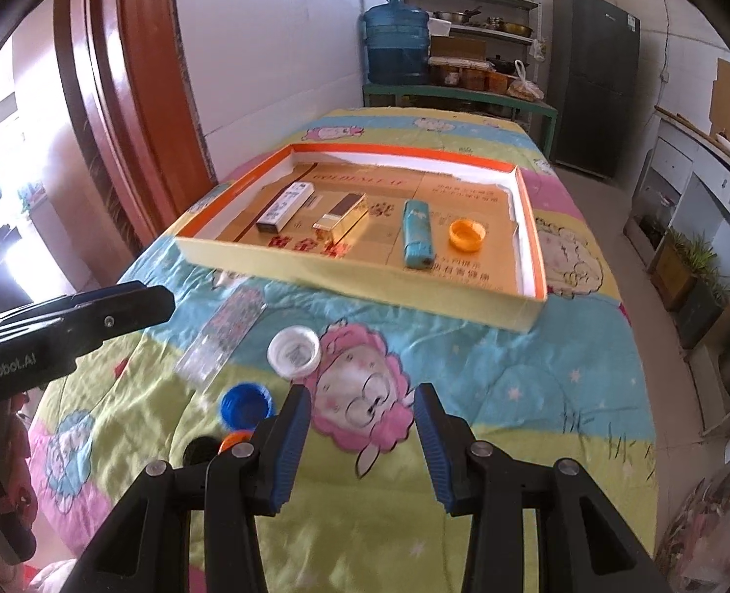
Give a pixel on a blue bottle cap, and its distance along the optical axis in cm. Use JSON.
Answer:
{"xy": [246, 403], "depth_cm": 15.3}

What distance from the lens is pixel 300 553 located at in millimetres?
100

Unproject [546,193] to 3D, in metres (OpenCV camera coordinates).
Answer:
(0.235, -0.138, 0.324)

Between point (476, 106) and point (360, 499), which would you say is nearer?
point (360, 499)

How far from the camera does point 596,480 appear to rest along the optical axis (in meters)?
0.106

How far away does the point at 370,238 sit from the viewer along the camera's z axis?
9.95 inches

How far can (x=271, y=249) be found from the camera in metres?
0.201

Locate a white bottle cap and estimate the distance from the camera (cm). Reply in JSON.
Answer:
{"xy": [294, 352], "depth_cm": 17.6}

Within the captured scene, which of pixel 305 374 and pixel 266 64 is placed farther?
pixel 266 64

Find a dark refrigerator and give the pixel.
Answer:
(596, 79)

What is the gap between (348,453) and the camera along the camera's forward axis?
0.137m

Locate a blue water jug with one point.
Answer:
(396, 40)

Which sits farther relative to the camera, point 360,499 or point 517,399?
point 517,399

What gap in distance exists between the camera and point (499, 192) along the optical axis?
30.7cm

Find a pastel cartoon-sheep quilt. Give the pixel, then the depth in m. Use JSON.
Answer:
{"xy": [540, 393], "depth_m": 0.151}

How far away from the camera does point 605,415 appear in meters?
0.132

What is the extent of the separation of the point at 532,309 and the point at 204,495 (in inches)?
7.29

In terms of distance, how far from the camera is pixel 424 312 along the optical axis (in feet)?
0.646

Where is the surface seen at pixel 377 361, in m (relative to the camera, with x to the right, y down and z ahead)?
(0.007, 0.038, 0.173)

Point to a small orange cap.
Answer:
(236,440)

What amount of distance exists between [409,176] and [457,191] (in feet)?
0.206

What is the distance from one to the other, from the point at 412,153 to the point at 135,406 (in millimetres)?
377

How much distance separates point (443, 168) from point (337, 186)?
13.0cm
